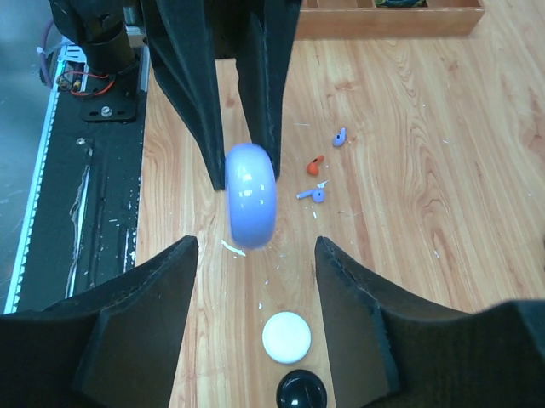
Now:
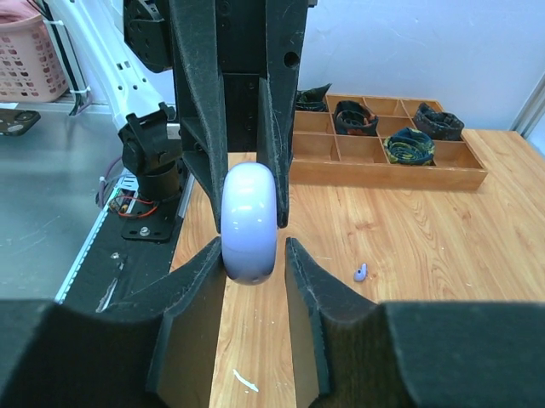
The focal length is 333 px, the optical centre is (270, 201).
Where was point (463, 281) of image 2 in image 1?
[440, 139]
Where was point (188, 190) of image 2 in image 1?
[146, 59]
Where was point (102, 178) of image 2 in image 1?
[40, 50]
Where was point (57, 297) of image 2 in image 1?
[32, 191]
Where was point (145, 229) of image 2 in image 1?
[106, 108]
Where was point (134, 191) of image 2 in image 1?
[84, 64]
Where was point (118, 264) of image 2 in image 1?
[87, 150]
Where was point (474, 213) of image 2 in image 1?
[462, 63]
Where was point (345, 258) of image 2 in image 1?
[324, 123]
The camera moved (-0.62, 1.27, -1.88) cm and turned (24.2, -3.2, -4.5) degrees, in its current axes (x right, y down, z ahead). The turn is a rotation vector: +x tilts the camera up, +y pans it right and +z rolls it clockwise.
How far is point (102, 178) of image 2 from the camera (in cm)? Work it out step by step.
Same point in image 1: (40, 50)
Lens distortion: small
Without the rotation = (40, 50) rotated by (-24.2, 3.2, 4.5) degrees = (92, 188)
Disparity in x = 92 - 102 = -10 px
Pixels from centre = 92 - 270 = -178 px
Depth = (focal length · move right - pixels from centre · move ahead) / disparity = (333 · (-0.62) - (-178) · (-1.88)) / (-10) = (-206.46 - 334.64) / (-10) = -541.1 / (-10) = 54.1 cm
